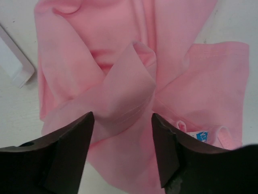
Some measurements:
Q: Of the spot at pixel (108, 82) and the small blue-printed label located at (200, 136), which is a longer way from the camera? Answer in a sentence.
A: The small blue-printed label located at (200, 136) sits farther back.
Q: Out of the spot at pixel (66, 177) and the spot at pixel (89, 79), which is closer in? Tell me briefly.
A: Going with the spot at pixel (66, 177).
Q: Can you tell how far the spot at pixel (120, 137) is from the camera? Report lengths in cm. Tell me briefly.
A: Close to 16cm.
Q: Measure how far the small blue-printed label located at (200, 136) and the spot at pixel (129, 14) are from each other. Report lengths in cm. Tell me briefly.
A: About 20cm apart.
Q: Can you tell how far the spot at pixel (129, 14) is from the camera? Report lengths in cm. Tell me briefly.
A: Approximately 23cm.
